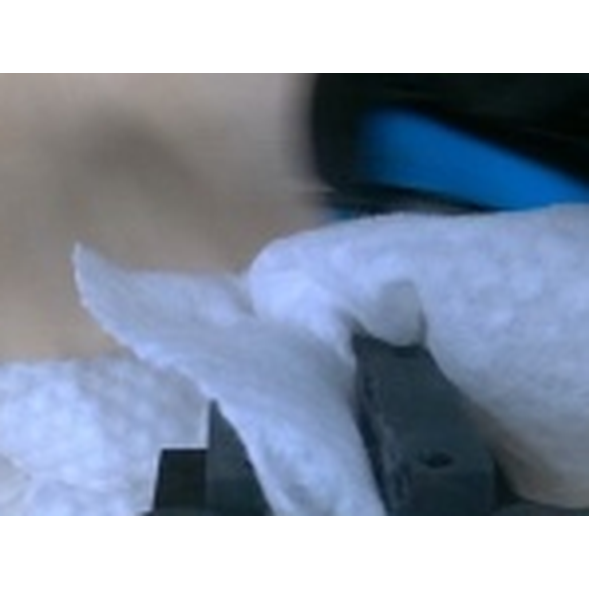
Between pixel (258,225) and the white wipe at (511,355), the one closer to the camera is the white wipe at (511,355).
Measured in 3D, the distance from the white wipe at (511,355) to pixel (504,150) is 22 millimetres.
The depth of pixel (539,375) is 87 millimetres.
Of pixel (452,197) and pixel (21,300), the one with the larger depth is pixel (21,300).
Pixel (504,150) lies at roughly 94 millimetres from the camera.
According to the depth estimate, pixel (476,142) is 96 millimetres from the camera.
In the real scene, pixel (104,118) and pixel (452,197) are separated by 94 millimetres, point to point.
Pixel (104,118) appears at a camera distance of 167 millimetres.
